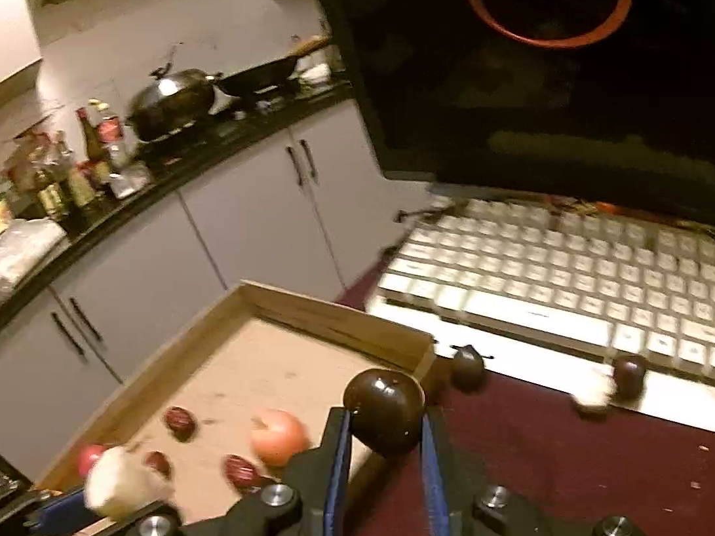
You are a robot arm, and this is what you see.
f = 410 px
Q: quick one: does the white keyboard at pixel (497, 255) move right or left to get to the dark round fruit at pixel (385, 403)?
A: left
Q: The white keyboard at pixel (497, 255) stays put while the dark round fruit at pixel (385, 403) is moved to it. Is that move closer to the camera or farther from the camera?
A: farther
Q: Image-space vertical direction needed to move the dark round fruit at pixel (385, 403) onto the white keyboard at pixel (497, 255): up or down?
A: up
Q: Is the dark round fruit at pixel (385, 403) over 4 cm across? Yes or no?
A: no
